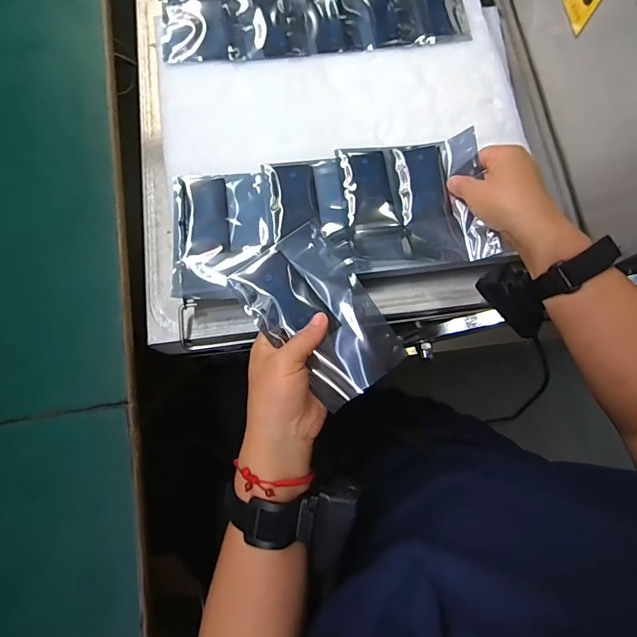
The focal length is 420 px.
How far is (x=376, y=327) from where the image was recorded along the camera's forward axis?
0.374 m

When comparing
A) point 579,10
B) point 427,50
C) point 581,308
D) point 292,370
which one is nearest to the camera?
point 292,370

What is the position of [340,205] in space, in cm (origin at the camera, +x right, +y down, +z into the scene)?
(2.4, -12.1, 45.3)

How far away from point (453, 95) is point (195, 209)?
12.83 inches

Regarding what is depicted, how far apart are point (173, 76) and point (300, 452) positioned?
0.439 meters

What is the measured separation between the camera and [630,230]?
37.5 cm

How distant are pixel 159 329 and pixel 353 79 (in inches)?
14.17

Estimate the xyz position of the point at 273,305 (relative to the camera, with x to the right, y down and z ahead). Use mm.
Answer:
(-39, -12, 364)

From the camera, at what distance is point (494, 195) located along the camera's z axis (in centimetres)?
37.9

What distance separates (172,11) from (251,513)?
0.559 m

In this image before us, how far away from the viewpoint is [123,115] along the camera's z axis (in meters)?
0.501

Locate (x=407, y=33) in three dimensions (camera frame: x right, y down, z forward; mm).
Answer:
(109, -348, 515)

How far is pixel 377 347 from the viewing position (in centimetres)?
37.6

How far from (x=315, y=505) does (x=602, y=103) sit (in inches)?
17.16

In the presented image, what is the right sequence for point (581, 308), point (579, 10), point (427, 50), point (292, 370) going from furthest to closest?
point (427, 50) → point (579, 10) → point (581, 308) → point (292, 370)

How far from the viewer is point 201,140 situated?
46.6cm

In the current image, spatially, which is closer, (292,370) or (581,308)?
(292,370)

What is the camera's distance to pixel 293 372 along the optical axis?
32.1cm

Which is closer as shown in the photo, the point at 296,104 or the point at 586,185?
the point at 586,185

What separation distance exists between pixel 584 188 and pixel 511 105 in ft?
0.462

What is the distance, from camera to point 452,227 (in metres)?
0.442

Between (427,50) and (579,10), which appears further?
(427,50)

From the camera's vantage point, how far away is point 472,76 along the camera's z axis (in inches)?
19.54
